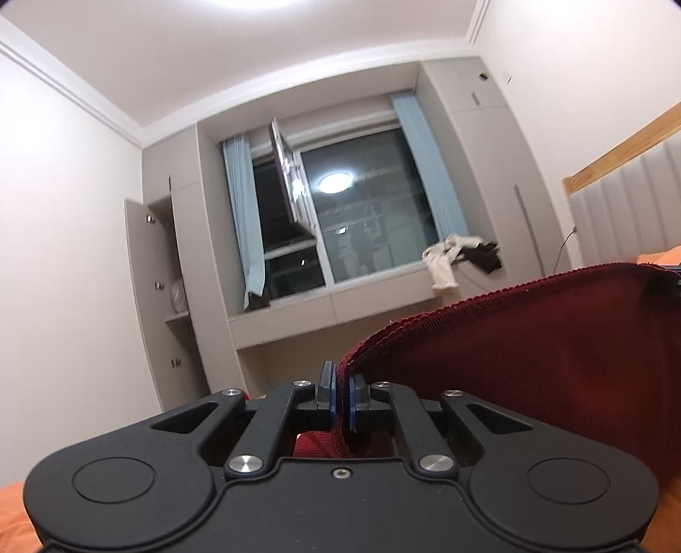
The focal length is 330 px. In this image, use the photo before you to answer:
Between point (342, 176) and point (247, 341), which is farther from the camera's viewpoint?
point (342, 176)

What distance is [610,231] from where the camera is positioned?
113.4 centimetres

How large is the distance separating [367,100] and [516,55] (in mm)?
1375

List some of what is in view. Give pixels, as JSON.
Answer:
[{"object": "garment", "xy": [534, 362]}, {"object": "bedding", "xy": [8, 527]}, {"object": "window", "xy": [360, 227]}]

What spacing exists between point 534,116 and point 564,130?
336mm

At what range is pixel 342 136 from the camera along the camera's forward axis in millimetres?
2790

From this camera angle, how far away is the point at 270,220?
2.74 meters

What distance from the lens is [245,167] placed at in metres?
2.60

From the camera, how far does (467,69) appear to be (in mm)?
2087

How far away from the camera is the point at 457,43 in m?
2.11

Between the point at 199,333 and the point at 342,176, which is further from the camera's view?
the point at 342,176

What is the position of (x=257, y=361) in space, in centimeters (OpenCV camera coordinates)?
(-60.7, 61.8, 226.8)

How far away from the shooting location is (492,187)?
197.3 centimetres

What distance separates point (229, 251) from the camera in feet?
7.70

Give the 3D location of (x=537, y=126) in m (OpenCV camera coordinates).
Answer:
(1.360, -1.069, 1.784)

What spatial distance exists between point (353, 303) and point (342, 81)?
5.732 ft

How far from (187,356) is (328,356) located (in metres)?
1.10
